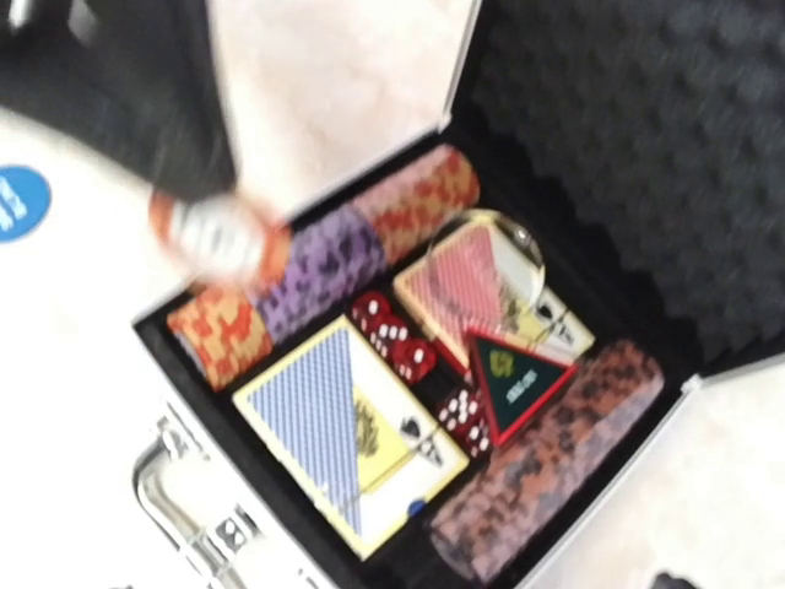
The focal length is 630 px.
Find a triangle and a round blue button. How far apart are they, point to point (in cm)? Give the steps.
Triangle: at (516, 379), depth: about 29.4 cm
Round blue button: at (26, 195), depth: about 30.9 cm
Difference across the image: about 27.4 cm
Depth difference = 30.9 - 29.4 = 1.5 cm
Distance = sqrt(difference across the image^2 + depth difference^2) = sqrt(27.4^2 + 1.5^2) = 27.4 cm
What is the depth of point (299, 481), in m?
0.260
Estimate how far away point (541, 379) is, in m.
0.296
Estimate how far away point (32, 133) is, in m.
0.326
